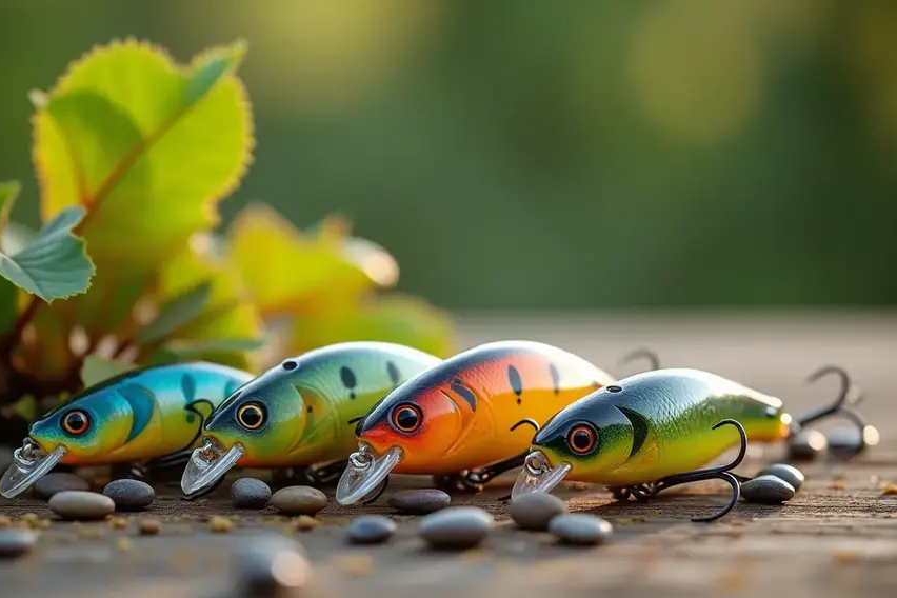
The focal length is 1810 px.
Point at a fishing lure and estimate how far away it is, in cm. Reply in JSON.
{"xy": [663, 433], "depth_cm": 39.9}
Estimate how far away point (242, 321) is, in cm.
50.8
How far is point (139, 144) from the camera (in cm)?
47.7
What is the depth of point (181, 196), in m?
0.487
